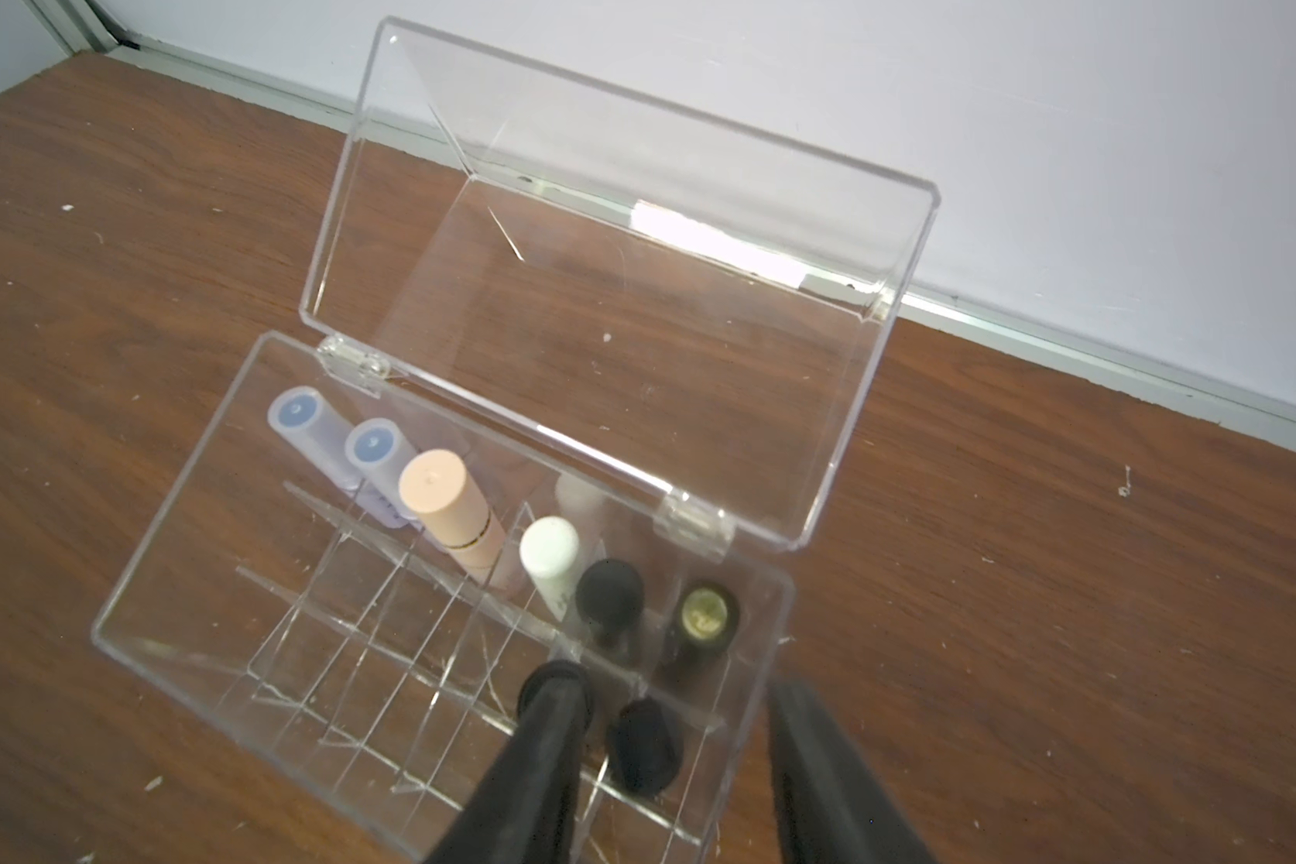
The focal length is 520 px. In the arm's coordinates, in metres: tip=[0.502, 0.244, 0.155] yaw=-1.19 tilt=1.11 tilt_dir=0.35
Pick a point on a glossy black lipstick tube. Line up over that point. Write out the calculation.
Glossy black lipstick tube: at (646, 750)
Spot straight below the gripper: (640, 743)
Gap right in the picture ≈ 0.001 m
Gap up in the picture ≈ -0.002 m
Picture right, in the arm's axes = (cos(yaw), sin(yaw)) = (cos(-1.19), sin(-1.19)) = (0.372, -0.928)
Picture up, in the arm's axes = (-sin(yaw), cos(yaw)) = (0.928, 0.372)
Move = gap right × picture right + gap up × picture up = 0.001 × (0.372, -0.928) + (-0.002) × (0.928, 0.372) = (-0.001, -0.002) m
New position = tip + move = (0.502, 0.244) + (-0.001, -0.002) = (0.501, 0.242) m
Length of the move = √((-0.001)² + (-0.002)²) = 0.002 m
Lined up already (within 0.02 m)? 0.002 < 0.02, so yes
